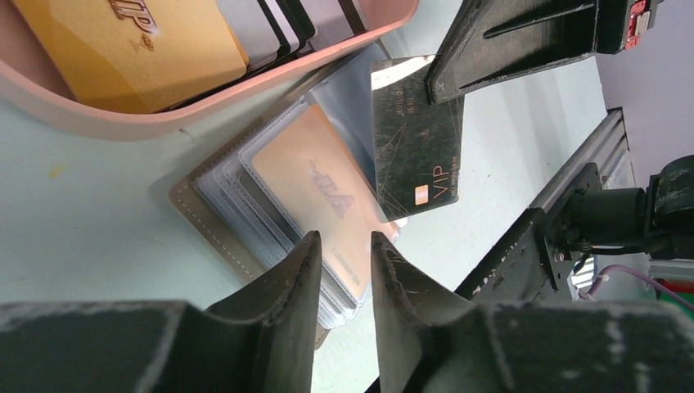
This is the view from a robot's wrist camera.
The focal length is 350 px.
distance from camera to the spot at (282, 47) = 149 mm
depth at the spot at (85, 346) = 31 mm
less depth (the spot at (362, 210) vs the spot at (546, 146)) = The spot at (362, 210)
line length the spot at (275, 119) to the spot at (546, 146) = 340 mm
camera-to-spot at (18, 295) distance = 112 mm
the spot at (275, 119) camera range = 158 mm
